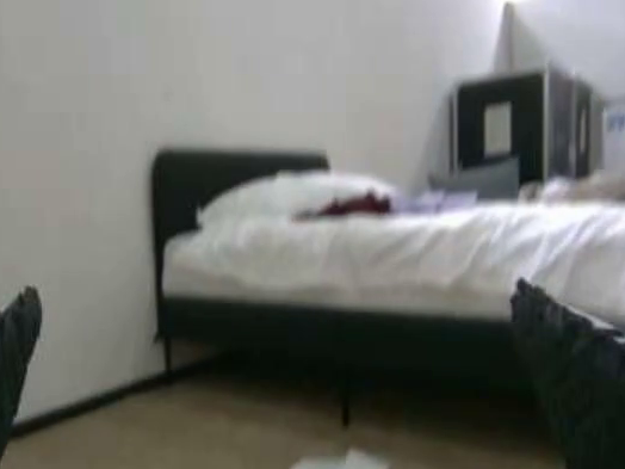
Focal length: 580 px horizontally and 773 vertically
Which is the more faraway one, the spot at pixel [319, 187] or the spot at pixel [358, 437]? The spot at pixel [319, 187].
Report the depth value at the spot at pixel [397, 253]. Report lengths in m. 1.97 metres.
Give me the depth of the spot at pixel [218, 380]. Report lengths in m. 2.75 metres.
How far does the spot at pixel [127, 351] lie from the point of view of this shot, in m? 2.53 metres.
How far does the spot at pixel [358, 437] sit from the spot at pixel [218, 380], in m? 0.95 metres.
